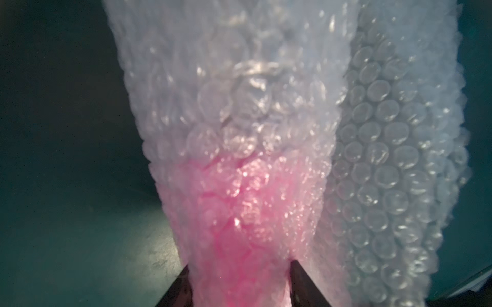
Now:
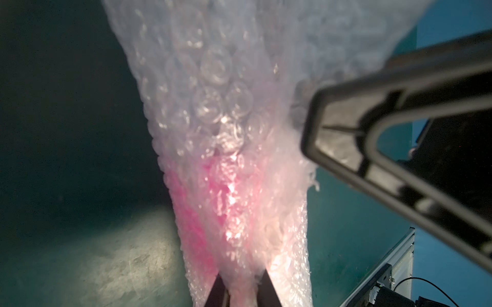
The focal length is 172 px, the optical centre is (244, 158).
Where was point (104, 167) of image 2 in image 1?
[125, 181]
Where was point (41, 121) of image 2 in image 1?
[74, 143]
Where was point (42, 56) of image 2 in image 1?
[72, 86]
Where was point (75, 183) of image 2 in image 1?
[103, 195]
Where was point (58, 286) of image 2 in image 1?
[96, 278]
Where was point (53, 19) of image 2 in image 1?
[78, 51]
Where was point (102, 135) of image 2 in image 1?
[122, 152]
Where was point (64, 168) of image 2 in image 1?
[94, 183]
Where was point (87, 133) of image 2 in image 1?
[110, 151]
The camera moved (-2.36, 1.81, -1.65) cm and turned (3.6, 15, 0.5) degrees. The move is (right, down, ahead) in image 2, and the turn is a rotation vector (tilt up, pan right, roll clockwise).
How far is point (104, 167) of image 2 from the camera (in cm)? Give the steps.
Same point in image 1: (125, 181)
Lens distortion: small
Corrected for the turn = (125, 181) rotated by (-3.6, -15, -0.5) degrees = (39, 202)
Disparity in x = 39 − 104 = -65 px
Pixels from centre = 39 − 244 = -205 px
Depth = (focal length × move right − pixels from centre × move ahead) ÷ disparity = (172 × (-2.36) − (-205) × (-1.65)) ÷ (-65) = (-405.92 − 338.25) ÷ (-65) = -744.17 ÷ (-65) = 11.4 cm
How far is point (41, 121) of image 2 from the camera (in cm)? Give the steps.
Same point in image 1: (74, 143)
Lens distortion: small
Corrected for the turn = (74, 143) rotated by (-3.6, -15, -0.5) degrees = (-49, 152)
Disparity in x = -49 − 41 = -90 px
Pixels from centre = -49 − 244 = -293 px
Depth = (focal length × move right − pixels from centre × move ahead) ÷ disparity = (172 × (-2.36) − (-293) × (-1.65)) ÷ (-90) = (-405.92 − 483.45) ÷ (-90) = -889.37 ÷ (-90) = 9.9 cm
